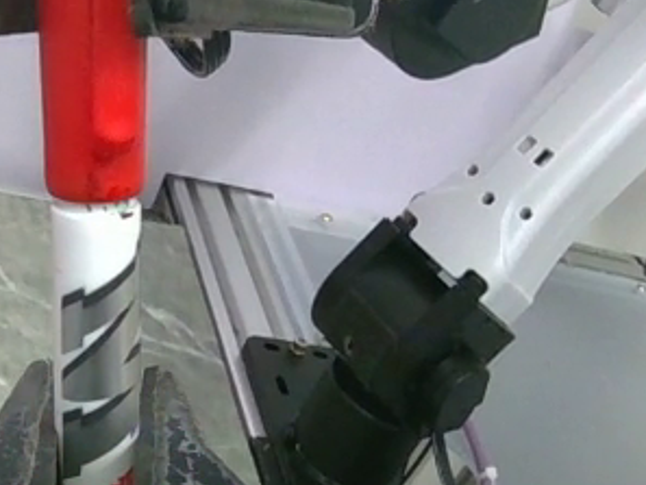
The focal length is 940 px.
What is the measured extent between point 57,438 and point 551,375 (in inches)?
26.59

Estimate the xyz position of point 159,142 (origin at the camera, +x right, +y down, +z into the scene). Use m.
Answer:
(-0.128, -0.077, 0.722)

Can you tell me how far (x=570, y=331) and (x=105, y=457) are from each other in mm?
752

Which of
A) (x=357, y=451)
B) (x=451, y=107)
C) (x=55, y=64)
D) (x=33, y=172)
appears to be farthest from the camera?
(x=451, y=107)

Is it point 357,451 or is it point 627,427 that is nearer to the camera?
point 357,451

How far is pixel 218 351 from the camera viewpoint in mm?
590

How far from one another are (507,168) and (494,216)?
23mm

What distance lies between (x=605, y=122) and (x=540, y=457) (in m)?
0.282

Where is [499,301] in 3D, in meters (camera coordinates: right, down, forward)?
(0.078, 0.028, 0.453)

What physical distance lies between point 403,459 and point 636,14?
0.245 metres

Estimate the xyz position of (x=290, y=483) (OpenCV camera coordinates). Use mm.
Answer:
(-19, 130, 506)

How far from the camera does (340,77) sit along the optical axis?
739 mm

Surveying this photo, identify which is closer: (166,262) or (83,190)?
(83,190)

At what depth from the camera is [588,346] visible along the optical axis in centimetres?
80.6

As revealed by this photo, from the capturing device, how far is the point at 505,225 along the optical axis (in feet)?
1.470

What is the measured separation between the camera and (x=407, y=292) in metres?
0.456

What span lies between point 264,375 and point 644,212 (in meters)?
0.778

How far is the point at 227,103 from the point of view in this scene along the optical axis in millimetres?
721

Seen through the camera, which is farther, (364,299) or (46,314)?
(46,314)

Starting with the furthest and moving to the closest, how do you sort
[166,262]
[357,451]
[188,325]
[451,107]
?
[451,107] → [166,262] → [188,325] → [357,451]

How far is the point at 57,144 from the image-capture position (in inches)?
3.67

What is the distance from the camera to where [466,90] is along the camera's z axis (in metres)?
0.781

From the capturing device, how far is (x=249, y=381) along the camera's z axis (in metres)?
0.570
